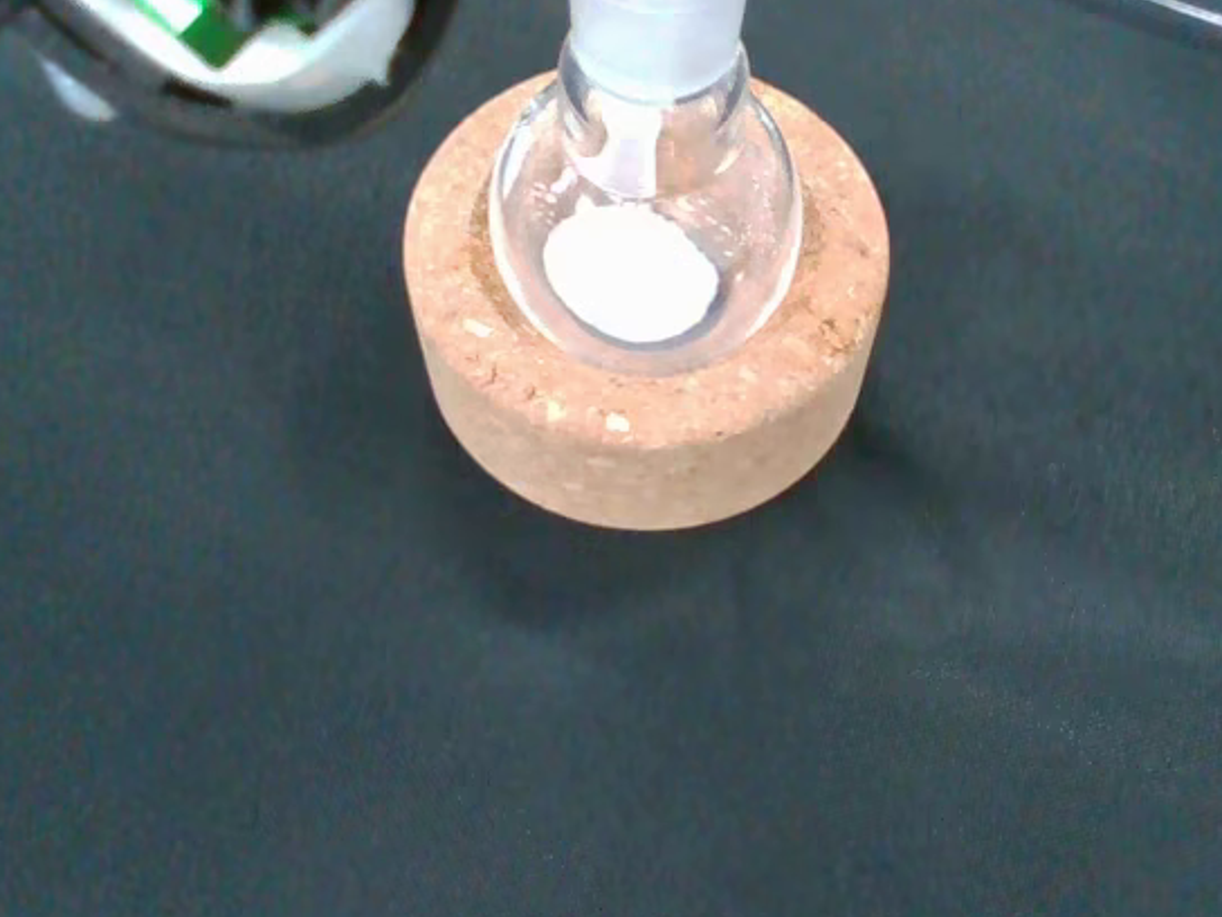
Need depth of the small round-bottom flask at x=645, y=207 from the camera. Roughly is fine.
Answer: 0.20m
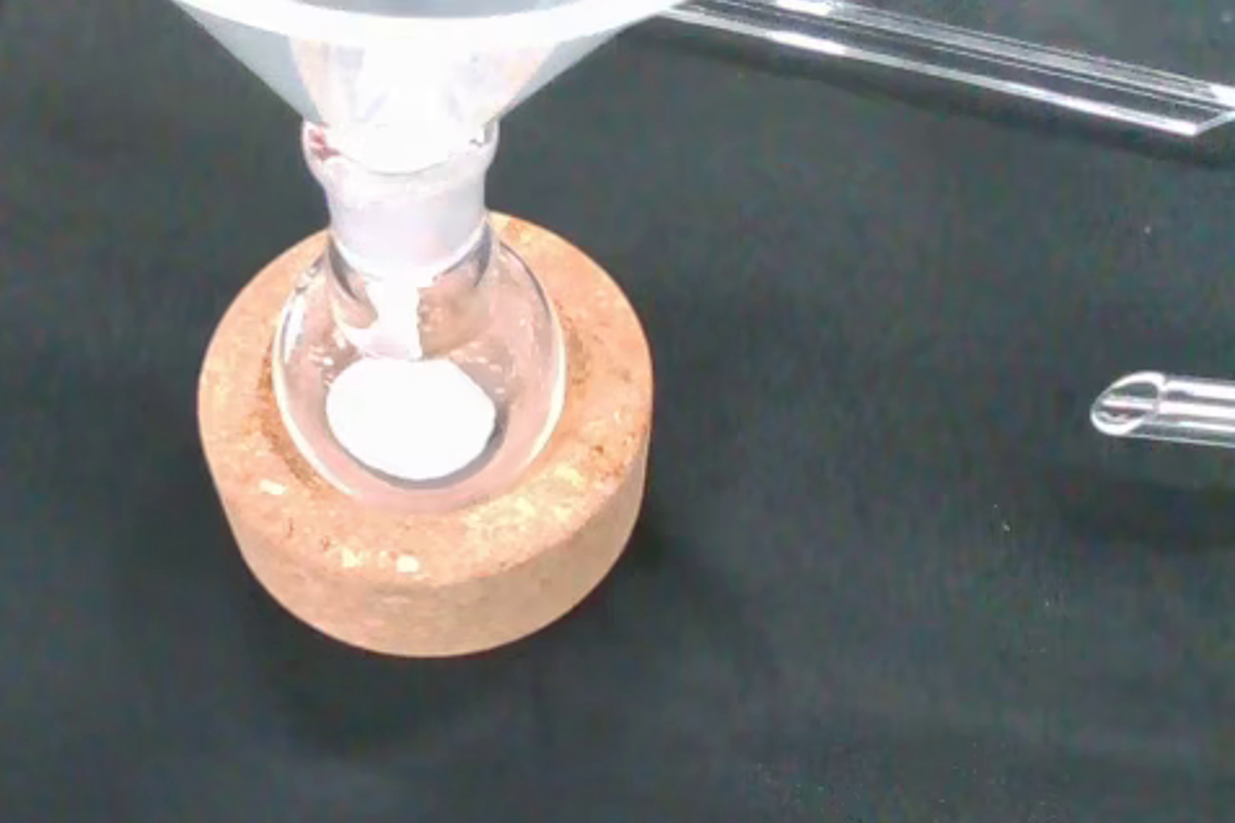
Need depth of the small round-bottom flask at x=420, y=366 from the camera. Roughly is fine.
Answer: 0.25m
